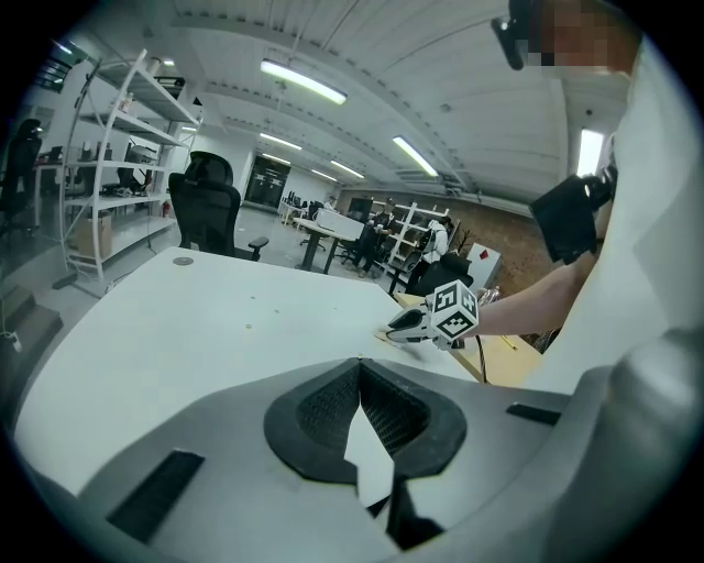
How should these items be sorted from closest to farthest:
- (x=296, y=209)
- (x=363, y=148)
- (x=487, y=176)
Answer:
1. (x=487, y=176)
2. (x=363, y=148)
3. (x=296, y=209)

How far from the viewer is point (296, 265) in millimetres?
2707

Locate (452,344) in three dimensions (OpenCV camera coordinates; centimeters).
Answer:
(20.7, 13.9, 31.0)

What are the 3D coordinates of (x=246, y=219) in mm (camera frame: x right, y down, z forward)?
(-3241, -1803, 4324)

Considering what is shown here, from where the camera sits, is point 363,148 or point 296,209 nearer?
point 363,148

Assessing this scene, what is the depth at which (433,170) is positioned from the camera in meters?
2.625

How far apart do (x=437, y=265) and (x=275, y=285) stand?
164.0 cm

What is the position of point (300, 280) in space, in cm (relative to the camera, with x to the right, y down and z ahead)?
(-17.0, 0.5, 50.9)

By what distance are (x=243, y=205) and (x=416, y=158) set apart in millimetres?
5818

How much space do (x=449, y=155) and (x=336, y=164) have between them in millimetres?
3517

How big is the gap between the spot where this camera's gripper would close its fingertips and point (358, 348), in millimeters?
237

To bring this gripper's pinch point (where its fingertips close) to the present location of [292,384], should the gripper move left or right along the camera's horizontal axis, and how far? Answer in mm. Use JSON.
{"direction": "left", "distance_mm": 39}

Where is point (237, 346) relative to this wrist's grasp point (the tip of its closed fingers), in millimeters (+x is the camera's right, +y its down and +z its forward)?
(-192, 53, 108)

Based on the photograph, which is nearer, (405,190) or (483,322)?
(483,322)

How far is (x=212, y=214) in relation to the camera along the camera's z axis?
0.676 m

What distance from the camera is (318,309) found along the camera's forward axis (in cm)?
40.6

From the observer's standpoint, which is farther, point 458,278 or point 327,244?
point 327,244

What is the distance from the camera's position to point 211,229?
0.721 metres

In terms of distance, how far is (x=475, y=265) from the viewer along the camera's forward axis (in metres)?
2.540

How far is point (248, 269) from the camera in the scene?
1.441 ft

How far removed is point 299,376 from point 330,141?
510.1 cm

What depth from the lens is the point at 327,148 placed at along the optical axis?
4132 millimetres

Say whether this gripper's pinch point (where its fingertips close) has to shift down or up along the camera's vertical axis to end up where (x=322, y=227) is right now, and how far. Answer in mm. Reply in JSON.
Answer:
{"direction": "up", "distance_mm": 800}

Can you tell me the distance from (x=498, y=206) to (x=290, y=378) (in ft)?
13.320

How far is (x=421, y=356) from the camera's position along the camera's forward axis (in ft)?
1.213

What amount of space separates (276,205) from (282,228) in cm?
141.7

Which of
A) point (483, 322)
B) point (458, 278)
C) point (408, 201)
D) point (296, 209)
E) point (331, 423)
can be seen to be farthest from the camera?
point (296, 209)
